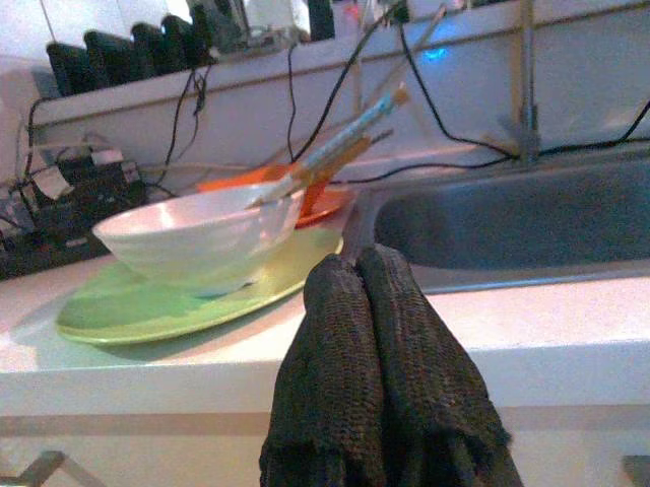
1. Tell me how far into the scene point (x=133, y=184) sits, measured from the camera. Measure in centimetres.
Approximately 72.7 cm.
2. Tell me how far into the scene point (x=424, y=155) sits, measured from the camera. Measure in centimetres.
Approximately 67.6 cm.
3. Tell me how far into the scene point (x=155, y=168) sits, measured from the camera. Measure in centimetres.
Approximately 76.2 cm.
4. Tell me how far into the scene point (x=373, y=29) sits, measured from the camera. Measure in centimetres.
Approximately 61.9 cm.
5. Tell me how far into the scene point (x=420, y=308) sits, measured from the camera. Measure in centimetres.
Approximately 7.2 cm.
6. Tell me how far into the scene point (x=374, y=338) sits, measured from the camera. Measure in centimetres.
Approximately 6.9 cm.
